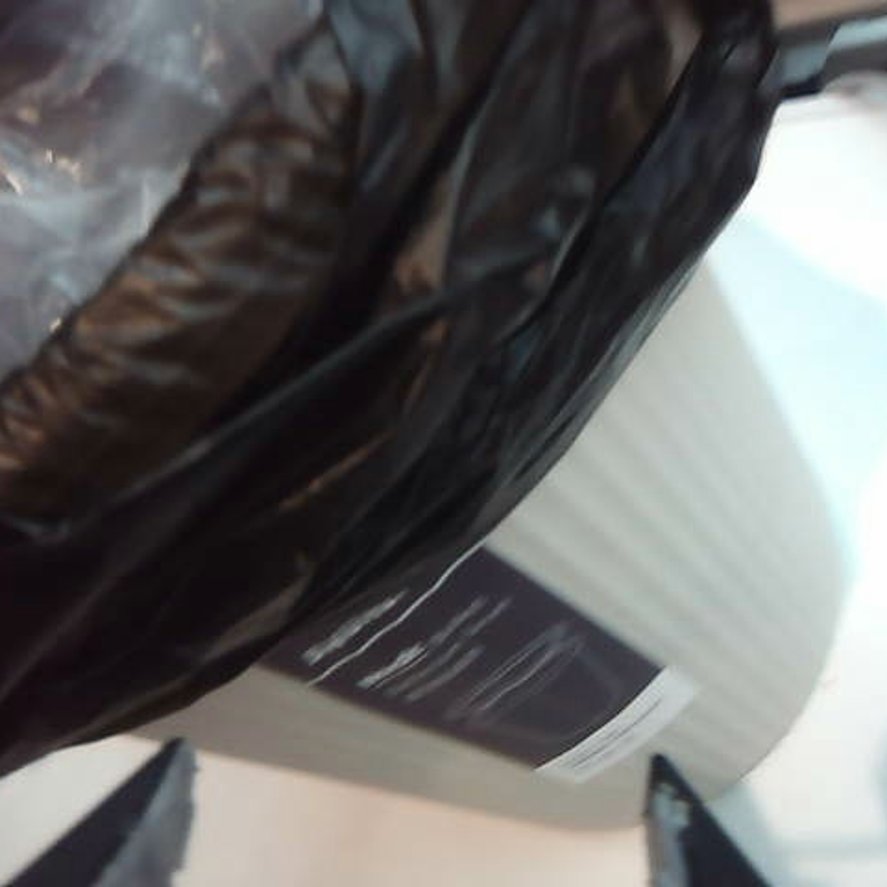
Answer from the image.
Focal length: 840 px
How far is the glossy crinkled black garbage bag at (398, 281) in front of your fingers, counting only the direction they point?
Roughly 0.034 m ahead of the tips.
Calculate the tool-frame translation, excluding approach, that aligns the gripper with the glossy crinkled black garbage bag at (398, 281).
0.004 m left and 0.045 m up.
